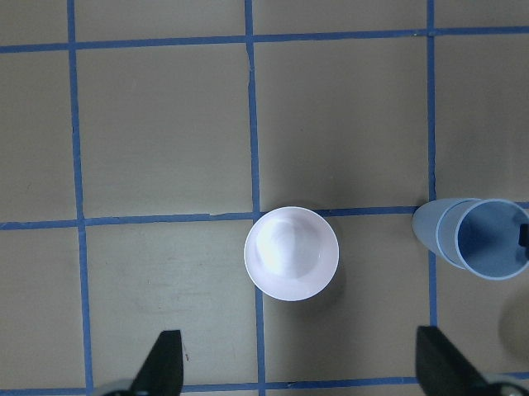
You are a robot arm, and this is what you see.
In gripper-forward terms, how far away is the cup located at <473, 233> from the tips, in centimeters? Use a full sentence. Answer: Ignoring sideways offset, the cup located at <473, 233> is ahead of the fingertips along the gripper's axis by 31.6 cm.
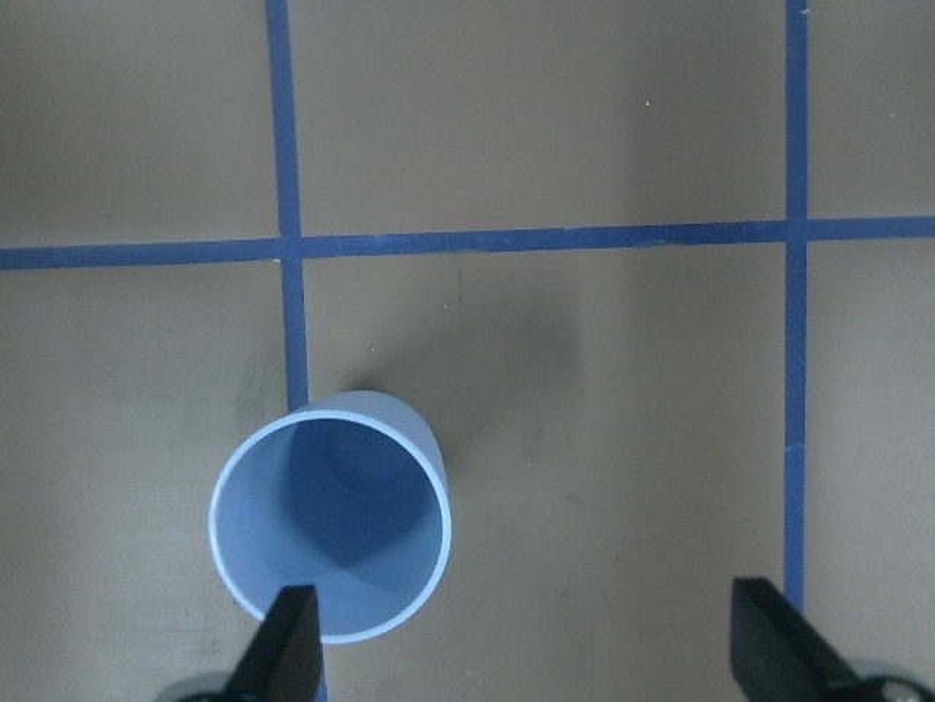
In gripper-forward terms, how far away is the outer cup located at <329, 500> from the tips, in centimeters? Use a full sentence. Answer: Ignoring sideways offset, the outer cup located at <329, 500> is ahead of the fingertips along the gripper's axis by 14.4 cm.
